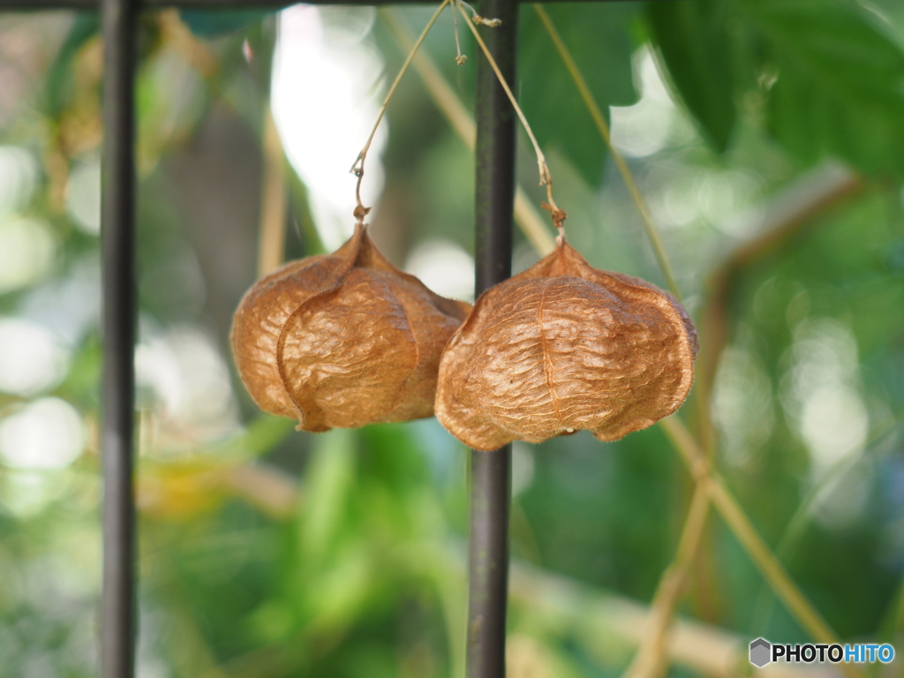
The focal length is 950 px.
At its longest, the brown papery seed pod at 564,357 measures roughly 2.8 centimetres.
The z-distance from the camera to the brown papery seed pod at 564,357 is 10.0 centimetres.
